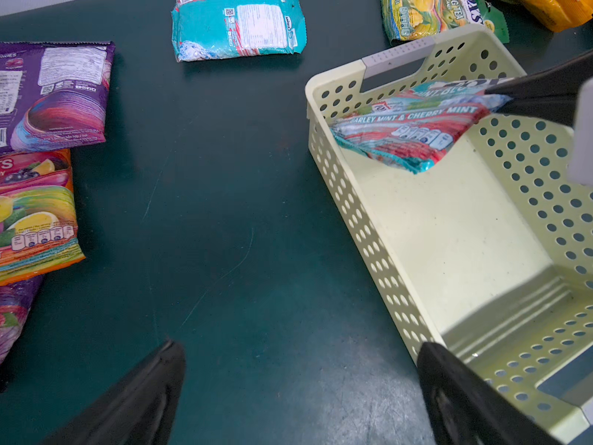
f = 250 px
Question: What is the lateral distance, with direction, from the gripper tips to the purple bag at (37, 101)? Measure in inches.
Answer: 10.8 inches to the left, approximately.

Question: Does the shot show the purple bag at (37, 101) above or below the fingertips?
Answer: The purple bag at (37, 101) appears above the fingertips in the shot.

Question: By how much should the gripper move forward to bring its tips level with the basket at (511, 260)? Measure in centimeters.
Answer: Roughly 15.4 centimeters.

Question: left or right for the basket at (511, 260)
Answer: Hmm, right.

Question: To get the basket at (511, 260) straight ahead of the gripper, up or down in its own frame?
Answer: Go down.

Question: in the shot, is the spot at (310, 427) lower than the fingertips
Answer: Yes.

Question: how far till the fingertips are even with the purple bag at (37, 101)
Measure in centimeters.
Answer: Roughly 21.7 centimeters ahead of the tips.

